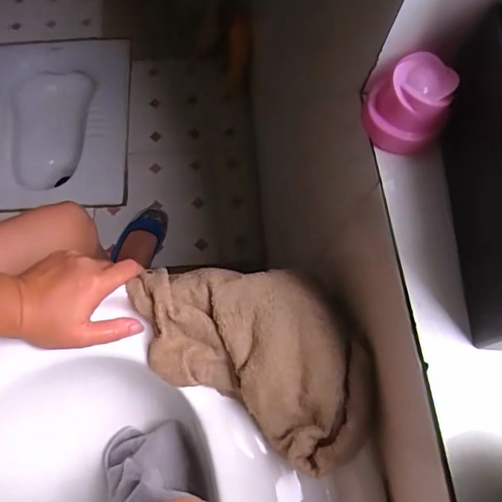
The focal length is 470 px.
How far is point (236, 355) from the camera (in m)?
0.384
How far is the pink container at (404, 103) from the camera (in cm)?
34.4
